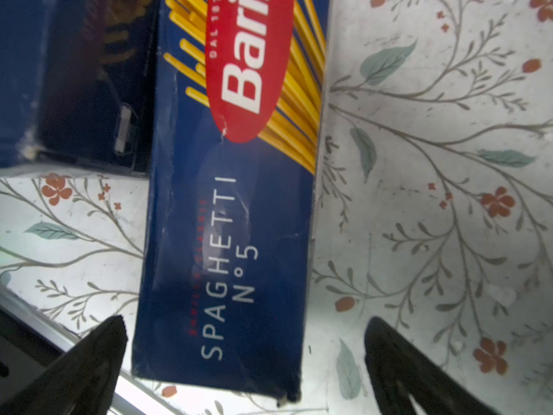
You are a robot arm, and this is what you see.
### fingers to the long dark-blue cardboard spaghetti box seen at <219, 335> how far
0.9 centimetres in a straight line.

